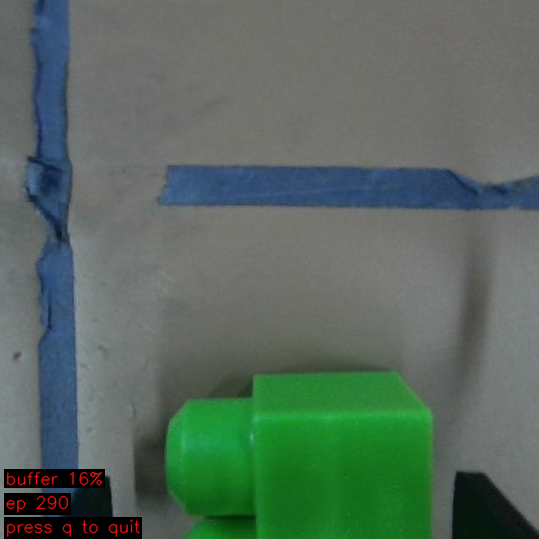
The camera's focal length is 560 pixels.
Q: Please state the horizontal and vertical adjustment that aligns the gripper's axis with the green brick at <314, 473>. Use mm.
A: Move 5 mm right and 22 mm up.
